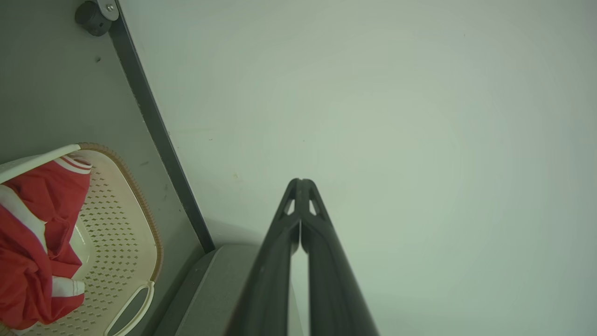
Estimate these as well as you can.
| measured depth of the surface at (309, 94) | 0.521 metres |
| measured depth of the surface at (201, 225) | 0.741 metres |
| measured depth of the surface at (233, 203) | 0.688 metres |
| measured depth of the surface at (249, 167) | 0.626 metres |
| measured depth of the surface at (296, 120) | 0.555 metres |
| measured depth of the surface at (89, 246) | 0.420 metres |
